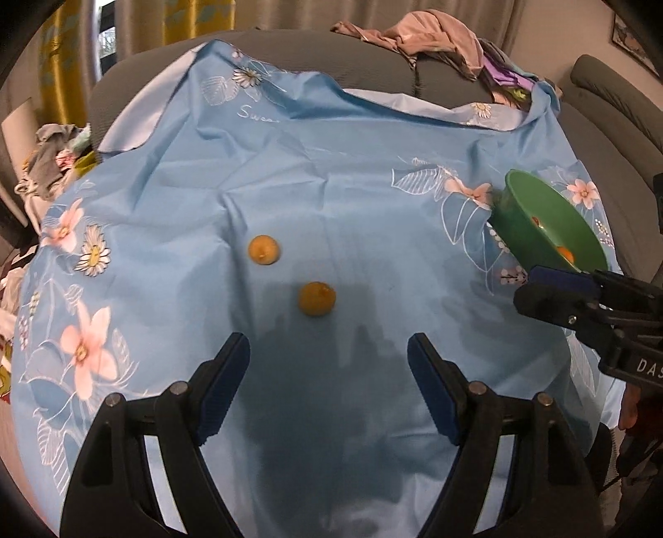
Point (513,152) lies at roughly 518 mm from the camera.
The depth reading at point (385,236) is 261 mm.
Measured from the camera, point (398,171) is 290 mm away.
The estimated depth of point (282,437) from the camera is 136 mm.
